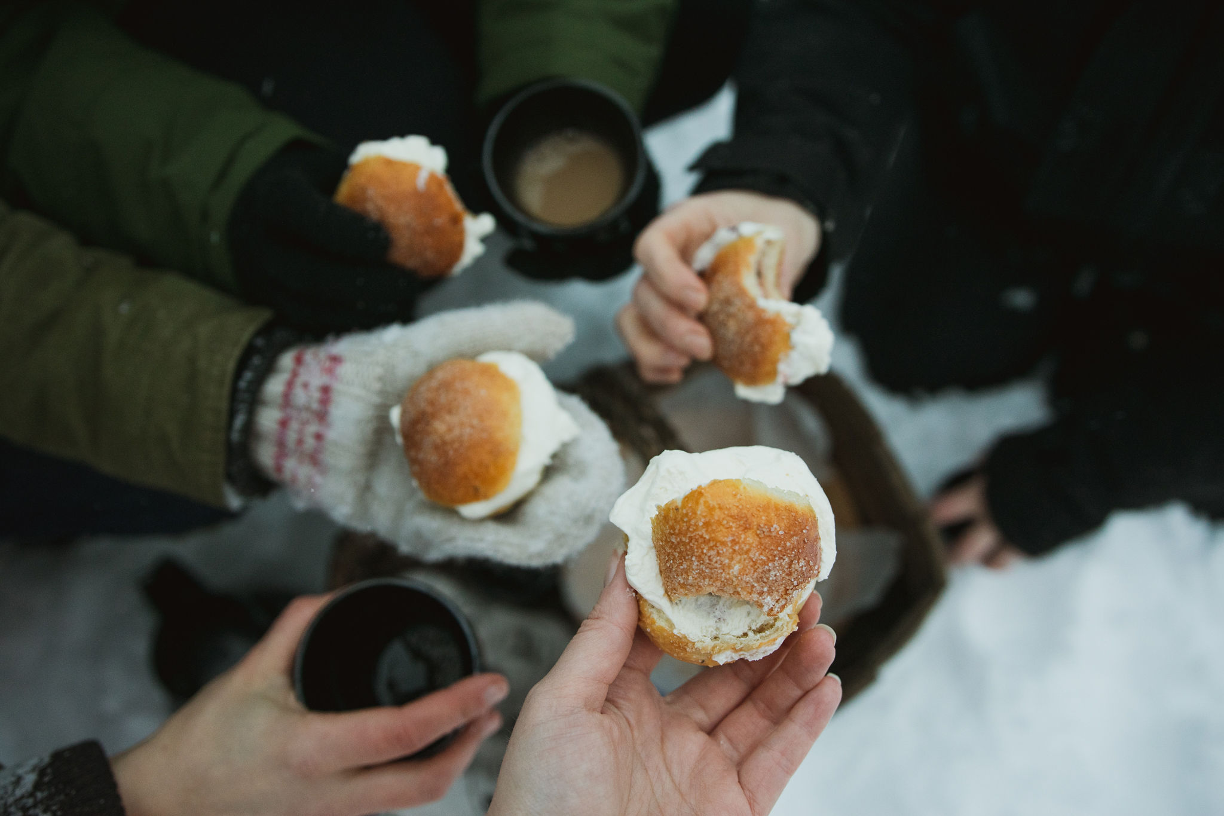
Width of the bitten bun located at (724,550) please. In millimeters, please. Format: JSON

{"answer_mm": 82}

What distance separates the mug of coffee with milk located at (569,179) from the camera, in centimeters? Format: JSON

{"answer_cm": 43.1}

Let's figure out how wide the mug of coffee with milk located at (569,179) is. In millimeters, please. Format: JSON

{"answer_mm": 82}

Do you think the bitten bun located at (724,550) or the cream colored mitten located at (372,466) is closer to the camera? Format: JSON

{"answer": "bitten bun"}

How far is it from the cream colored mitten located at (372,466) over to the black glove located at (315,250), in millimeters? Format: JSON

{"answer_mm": 112}

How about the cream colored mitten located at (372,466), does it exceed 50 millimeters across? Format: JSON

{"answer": true}

